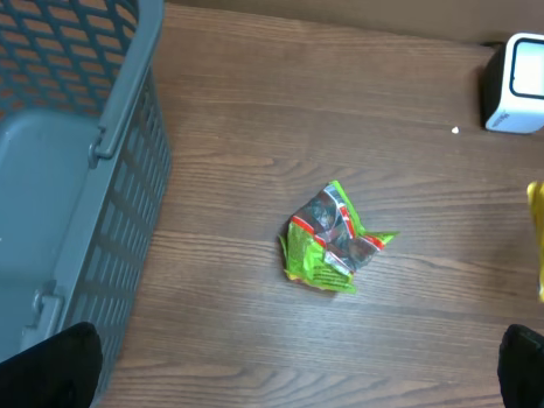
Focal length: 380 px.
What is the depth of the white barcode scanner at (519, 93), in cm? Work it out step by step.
True span: about 14.1 cm
Endpoints: (516, 132), (526, 33)
Span in the image = sqrt((526 - 516)^2 + (132 - 33)^2) = 100 px
Distance = focal length * true span / span in the image = 380 * 14.1 / 100 = 53.6 cm
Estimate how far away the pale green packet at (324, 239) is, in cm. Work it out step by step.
True span: about 10.8 cm
Endpoints: (295, 214), (358, 268)
Span in the image = sqrt((358 - 295)^2 + (268 - 214)^2) = 83 px
Distance = focal length * true span / span in the image = 380 * 10.8 / 83 = 49.4 cm
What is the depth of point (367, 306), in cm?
50.6
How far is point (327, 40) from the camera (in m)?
0.621
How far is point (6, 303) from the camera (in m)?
0.467
